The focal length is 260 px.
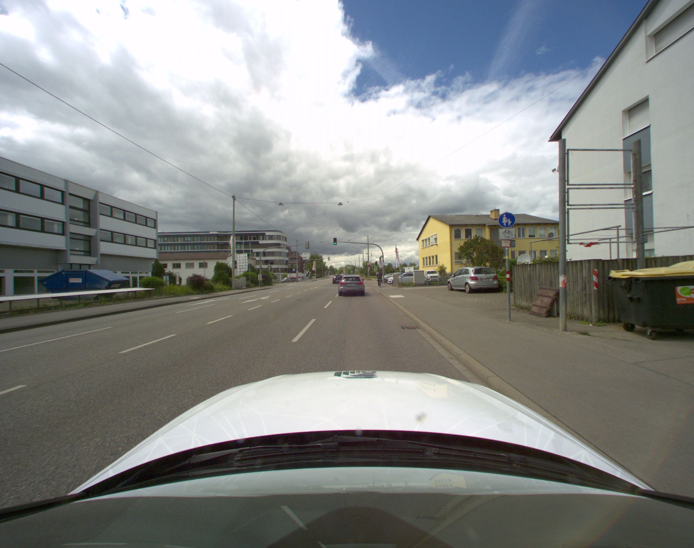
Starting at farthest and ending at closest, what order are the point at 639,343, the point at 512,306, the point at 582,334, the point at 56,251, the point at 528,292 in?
the point at 56,251, the point at 512,306, the point at 528,292, the point at 582,334, the point at 639,343

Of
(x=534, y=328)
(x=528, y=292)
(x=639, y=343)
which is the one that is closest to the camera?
(x=639, y=343)

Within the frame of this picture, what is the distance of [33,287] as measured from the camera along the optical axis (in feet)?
98.1

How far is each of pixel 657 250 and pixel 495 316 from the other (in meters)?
8.40

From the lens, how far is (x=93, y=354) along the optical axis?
5205 mm

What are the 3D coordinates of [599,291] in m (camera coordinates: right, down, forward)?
(6.12, 0.47, 6.43)

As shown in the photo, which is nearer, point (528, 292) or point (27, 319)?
point (528, 292)

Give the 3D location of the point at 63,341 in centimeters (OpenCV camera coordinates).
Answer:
(-750, 177, 674)

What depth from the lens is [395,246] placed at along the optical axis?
109 ft

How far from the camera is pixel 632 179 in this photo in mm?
5988

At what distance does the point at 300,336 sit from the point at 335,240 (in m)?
30.5

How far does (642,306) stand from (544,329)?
1692 mm

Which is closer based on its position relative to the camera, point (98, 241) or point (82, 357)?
point (82, 357)

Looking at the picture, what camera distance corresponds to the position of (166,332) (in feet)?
24.2

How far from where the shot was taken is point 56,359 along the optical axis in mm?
5021

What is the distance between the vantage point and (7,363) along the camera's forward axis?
486 centimetres

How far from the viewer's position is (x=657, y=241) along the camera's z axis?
10355 millimetres

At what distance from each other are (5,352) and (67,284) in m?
16.1

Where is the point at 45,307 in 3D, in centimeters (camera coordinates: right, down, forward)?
(-1576, 178, 1336)

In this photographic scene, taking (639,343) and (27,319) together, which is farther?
(27,319)

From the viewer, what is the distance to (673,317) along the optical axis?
482cm

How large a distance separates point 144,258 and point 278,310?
43.5 m

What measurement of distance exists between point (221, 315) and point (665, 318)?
12.4 m
